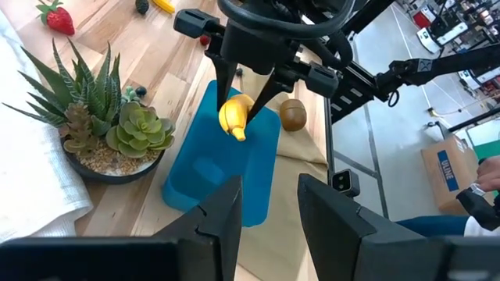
Would telling the robot to swing its gripper leftward in the camera frame send it away from it or toward it, with respect to the spiky potted plant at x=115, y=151?
toward it
Using the usual image convention with the origin at the top-left corner, which has a greater row index: the strawberry at x=56, y=18 or the spiky potted plant?
the spiky potted plant
